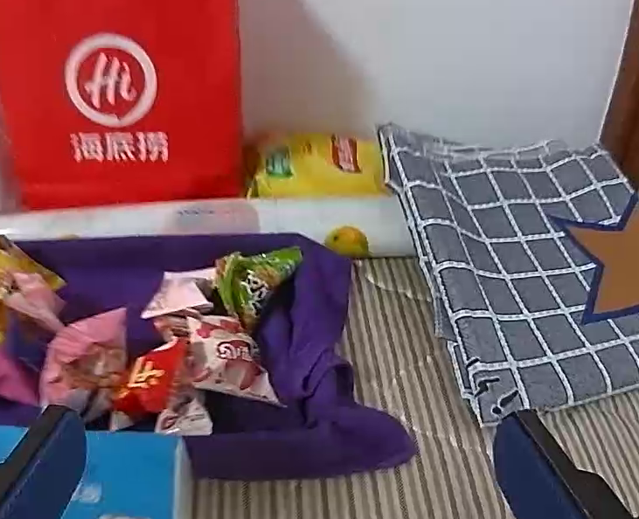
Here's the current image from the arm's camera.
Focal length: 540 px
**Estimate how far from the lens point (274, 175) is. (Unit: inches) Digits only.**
20.2

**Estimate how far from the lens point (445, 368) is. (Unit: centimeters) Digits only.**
39.3

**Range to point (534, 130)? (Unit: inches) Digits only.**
24.0

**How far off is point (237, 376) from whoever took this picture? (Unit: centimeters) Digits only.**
33.6

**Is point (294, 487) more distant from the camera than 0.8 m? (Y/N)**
N.

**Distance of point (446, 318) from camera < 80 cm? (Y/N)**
Y.

